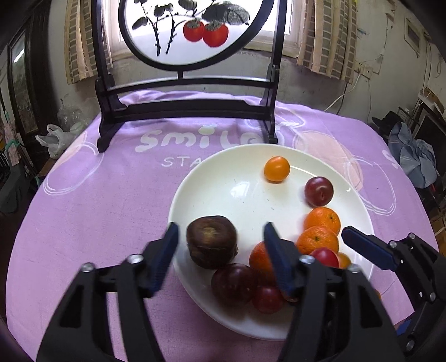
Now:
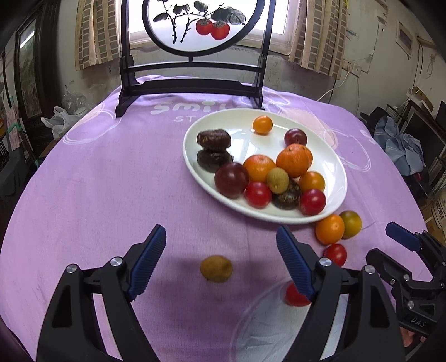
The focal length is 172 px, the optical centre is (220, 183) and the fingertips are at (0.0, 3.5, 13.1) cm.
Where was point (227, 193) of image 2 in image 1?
[228, 303]
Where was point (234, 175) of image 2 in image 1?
[237, 289]
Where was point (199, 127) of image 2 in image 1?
[194, 180]
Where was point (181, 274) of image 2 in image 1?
out of view
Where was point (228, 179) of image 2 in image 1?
[230, 291]
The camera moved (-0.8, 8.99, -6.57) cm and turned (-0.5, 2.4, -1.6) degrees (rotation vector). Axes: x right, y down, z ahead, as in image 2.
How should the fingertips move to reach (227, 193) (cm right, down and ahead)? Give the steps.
Match in image 1: (228, 303)
Lens distortion: too large to triangulate
Depth ≈ 18.5 cm
Right of the camera = (x − centre x) × depth ÷ focal length = (227 − 220) × 18.5 ÷ 172 = 0.8 cm
Down from the camera = (y − centre y) × depth ÷ focal length = (193 − 183) × 18.5 ÷ 172 = 1.1 cm
From the fingertips = (right, down, depth) − fingertips = (0.8, 1.1, 18.5) − (0.0, 3.5, 13.1) = (0.8, -2.4, 5.4) cm
Between the fingers? no
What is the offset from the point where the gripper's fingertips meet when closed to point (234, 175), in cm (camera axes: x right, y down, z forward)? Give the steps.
Match in image 1: (237, 289)
Lens distortion: too large to triangulate
Depth ≈ 18.0 cm
Right of the camera = (x − centre x) × depth ÷ focal length = (234 − 220) × 18.0 ÷ 172 = 1.5 cm
Down from the camera = (y − centre y) × depth ÷ focal length = (175 − 183) × 18.0 ÷ 172 = -0.8 cm
From the fingertips = (right, down, depth) − fingertips = (1.5, -0.8, 18.0) − (0.0, 3.5, 13.1) = (1.5, -4.3, 4.9) cm
Between the fingers? no
